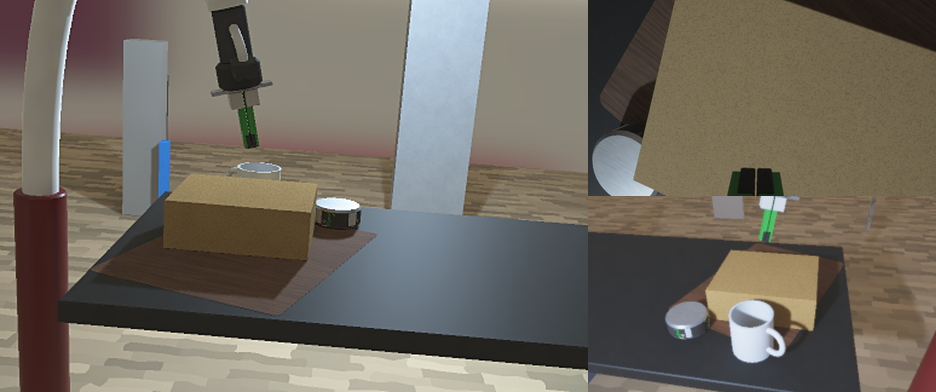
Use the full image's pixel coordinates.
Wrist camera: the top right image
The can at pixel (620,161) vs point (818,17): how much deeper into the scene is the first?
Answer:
~109 millimetres
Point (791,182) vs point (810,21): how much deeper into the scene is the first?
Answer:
~27 millimetres
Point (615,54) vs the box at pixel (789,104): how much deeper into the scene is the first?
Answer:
~108 millimetres
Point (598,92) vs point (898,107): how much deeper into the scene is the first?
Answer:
~138 millimetres
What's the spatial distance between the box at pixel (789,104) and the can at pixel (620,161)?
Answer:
~201 millimetres
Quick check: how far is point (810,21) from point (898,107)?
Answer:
~80 millimetres
